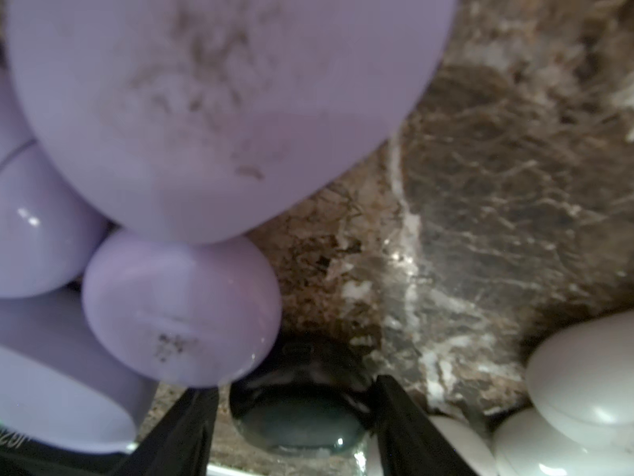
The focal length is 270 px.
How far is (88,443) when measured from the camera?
7.6 centimetres

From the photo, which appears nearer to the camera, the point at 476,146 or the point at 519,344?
the point at 476,146

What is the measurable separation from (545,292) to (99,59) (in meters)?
0.113

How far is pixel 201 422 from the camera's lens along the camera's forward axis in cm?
7.3

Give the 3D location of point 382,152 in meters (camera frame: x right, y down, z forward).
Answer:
(0.014, -0.018, 0.062)

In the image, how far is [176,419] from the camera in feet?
0.224

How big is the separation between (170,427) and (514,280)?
101 mm

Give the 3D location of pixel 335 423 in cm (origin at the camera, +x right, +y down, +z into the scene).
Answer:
(0.5, 5.2, 8.1)

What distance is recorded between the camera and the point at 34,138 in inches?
1.69

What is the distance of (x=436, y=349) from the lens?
0.315 ft

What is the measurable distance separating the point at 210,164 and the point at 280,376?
0.206 ft

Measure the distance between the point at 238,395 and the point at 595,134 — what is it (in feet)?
0.353

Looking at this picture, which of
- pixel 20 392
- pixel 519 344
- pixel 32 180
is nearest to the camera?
pixel 32 180

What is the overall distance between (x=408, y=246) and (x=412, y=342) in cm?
3.7

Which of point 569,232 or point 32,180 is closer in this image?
point 32,180

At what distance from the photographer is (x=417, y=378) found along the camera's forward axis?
104mm

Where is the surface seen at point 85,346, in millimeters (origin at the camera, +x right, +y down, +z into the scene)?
(-63, 27, 67)

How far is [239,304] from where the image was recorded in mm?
58

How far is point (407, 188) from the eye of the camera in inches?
2.62

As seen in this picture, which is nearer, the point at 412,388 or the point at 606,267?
the point at 606,267

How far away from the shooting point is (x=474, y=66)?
0.055 meters

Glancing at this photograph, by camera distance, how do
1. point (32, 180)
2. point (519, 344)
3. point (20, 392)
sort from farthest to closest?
point (519, 344)
point (20, 392)
point (32, 180)
